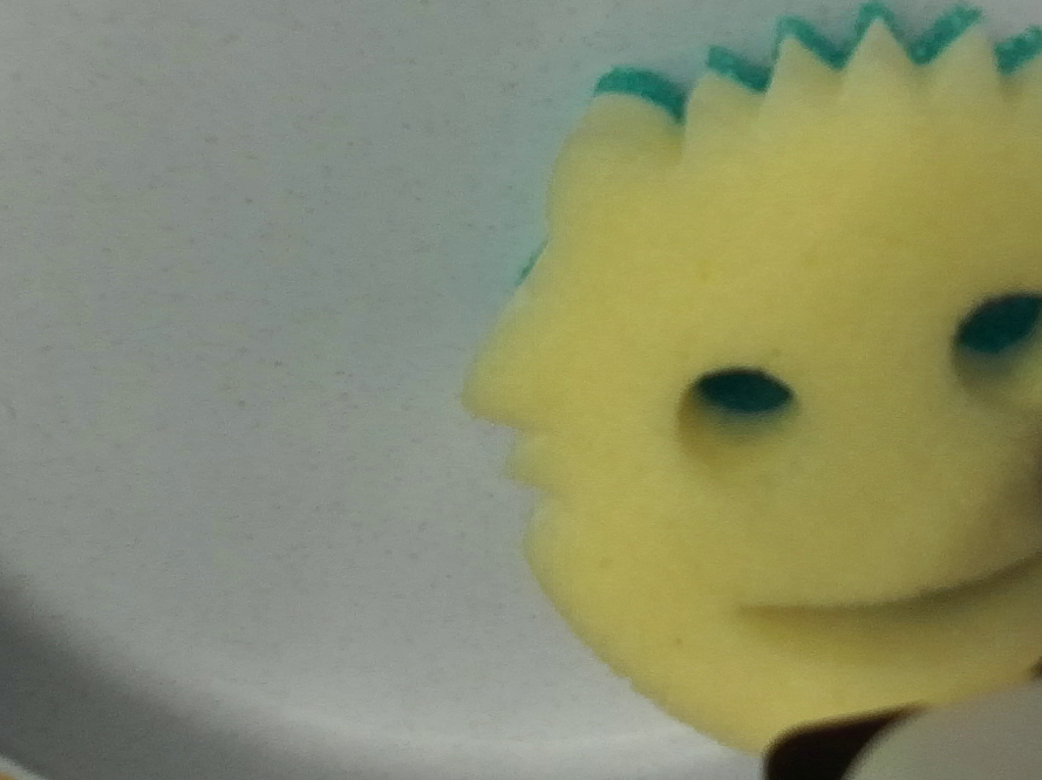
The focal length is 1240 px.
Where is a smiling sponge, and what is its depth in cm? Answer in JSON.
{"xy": [832, 355], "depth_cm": 15.2}
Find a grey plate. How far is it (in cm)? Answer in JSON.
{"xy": [152, 216], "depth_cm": 17.6}
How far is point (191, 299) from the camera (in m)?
0.18
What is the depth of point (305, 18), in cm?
16.7
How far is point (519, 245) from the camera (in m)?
0.18
